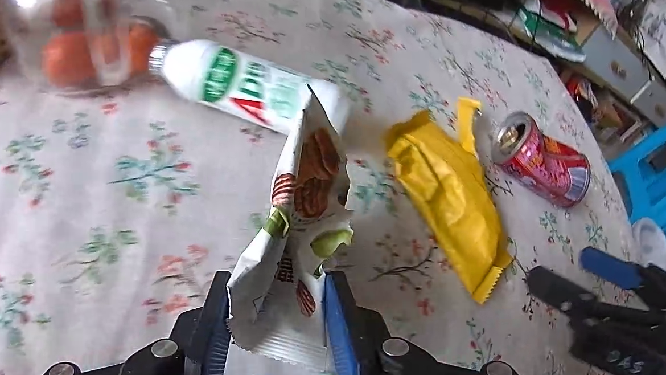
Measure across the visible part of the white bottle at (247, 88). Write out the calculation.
Real size ≈ 3.4 cm
Endpoints: (238, 116), (258, 58)
Size in pixels = √((258 − 238)² + (116 − 58)²) = 61 px
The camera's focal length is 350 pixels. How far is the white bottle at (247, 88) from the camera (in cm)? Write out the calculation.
Depth = focal length × real size ÷ size in pixels = 350 × 3.4 ÷ 61 = 19.5 cm
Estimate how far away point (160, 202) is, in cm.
16.9
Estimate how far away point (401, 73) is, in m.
0.267
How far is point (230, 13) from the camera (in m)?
0.258
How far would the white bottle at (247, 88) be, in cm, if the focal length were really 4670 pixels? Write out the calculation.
Depth = focal length × real size ÷ size in pixels = 4670 × 3.4 ÷ 61 = 260.3 cm
